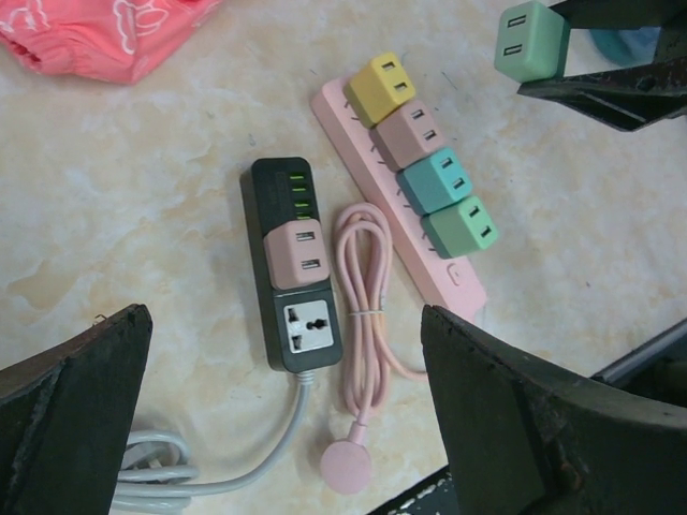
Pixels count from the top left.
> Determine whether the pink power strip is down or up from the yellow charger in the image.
down
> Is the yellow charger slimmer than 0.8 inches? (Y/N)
N
